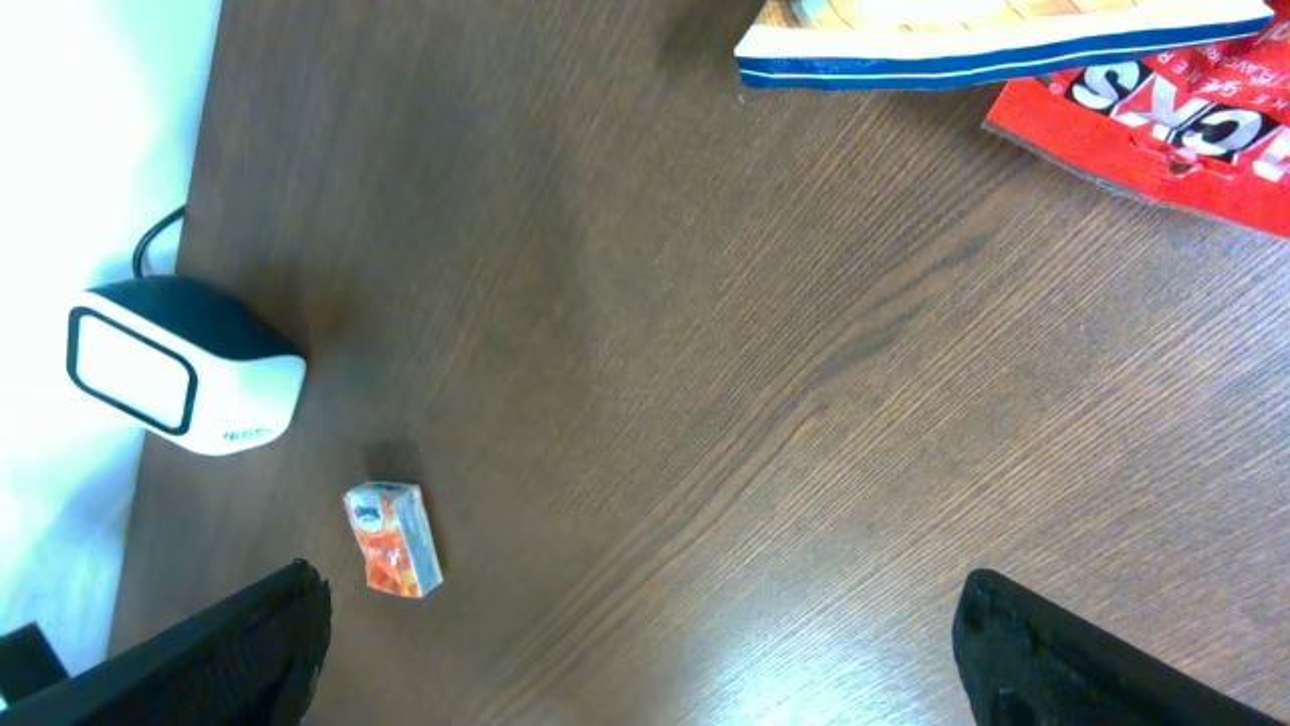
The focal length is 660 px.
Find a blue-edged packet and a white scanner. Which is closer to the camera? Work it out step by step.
Blue-edged packet: pixel (968, 41), depth ≈ 19.9 cm
White scanner: pixel (186, 370), depth ≈ 40.7 cm
Compare the depths: 19.9 < 40.7
Closer to the camera: blue-edged packet
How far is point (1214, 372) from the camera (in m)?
0.237
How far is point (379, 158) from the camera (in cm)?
37.7
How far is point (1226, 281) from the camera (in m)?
0.228
